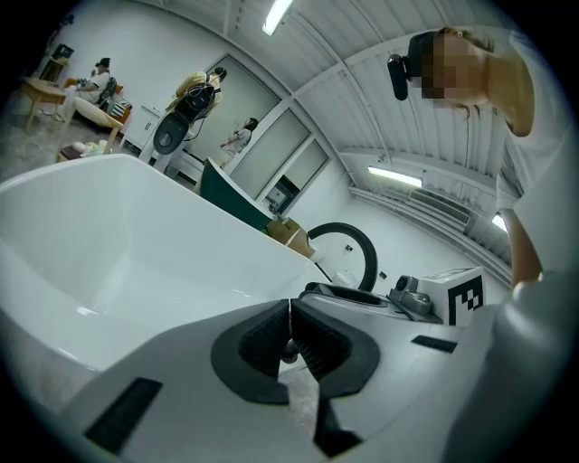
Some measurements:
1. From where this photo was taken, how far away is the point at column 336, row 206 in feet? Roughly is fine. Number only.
13
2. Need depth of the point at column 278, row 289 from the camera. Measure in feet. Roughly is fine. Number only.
4
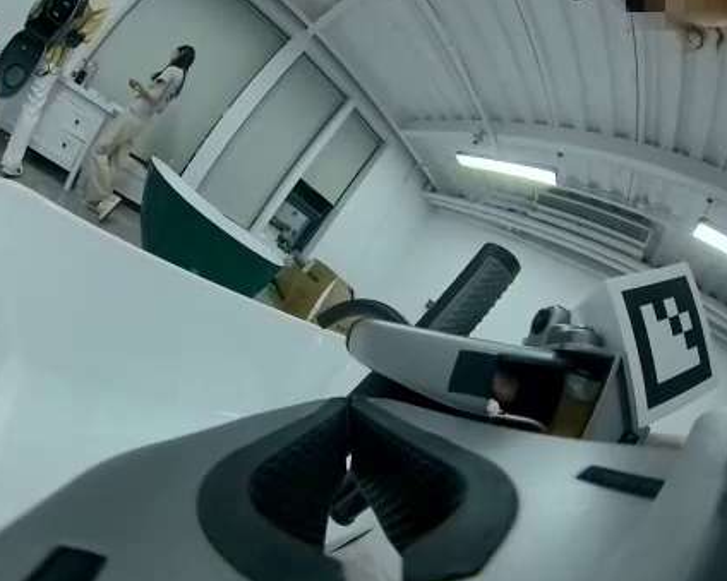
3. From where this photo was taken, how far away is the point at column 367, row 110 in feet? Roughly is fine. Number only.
10
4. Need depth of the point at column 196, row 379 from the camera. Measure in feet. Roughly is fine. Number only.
3
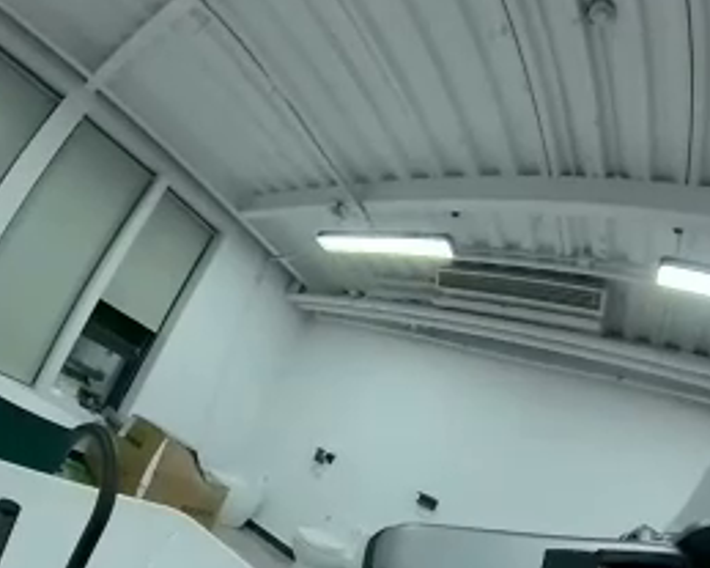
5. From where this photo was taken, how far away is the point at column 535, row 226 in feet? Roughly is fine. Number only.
9
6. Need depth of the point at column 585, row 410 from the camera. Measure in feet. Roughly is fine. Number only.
10
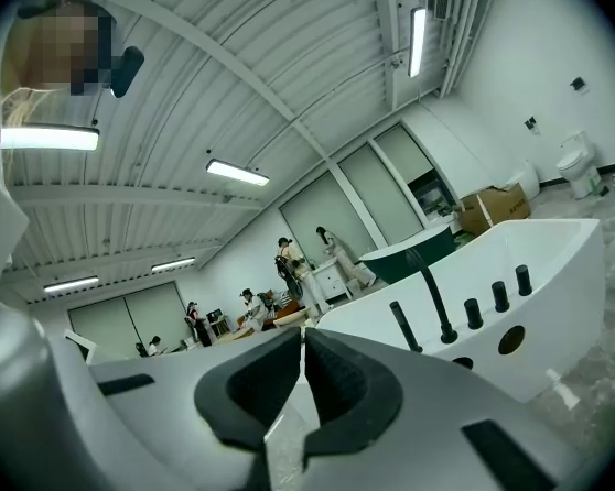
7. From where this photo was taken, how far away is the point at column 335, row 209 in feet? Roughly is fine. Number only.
12
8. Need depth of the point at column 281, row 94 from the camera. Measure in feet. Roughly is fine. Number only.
5
